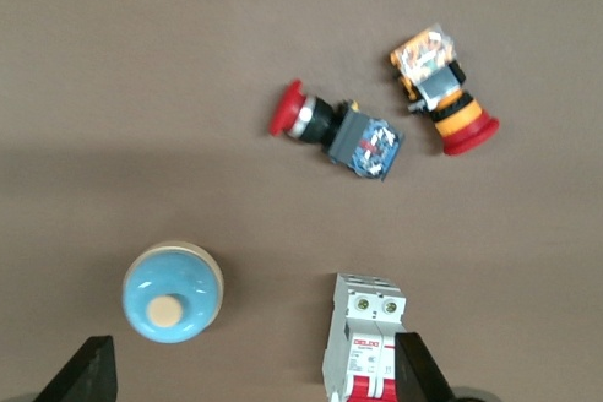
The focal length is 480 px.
<question>My fingers vs the bell at column 173, row 292: how far apart, left to right, in millimetres?</question>
<answer>56 left</answer>
<question>Question for the scene: gripper goes 60mm ahead in its facing direction — is the bell at column 173, row 292 still beyond it?</question>
<answer>Yep</answer>
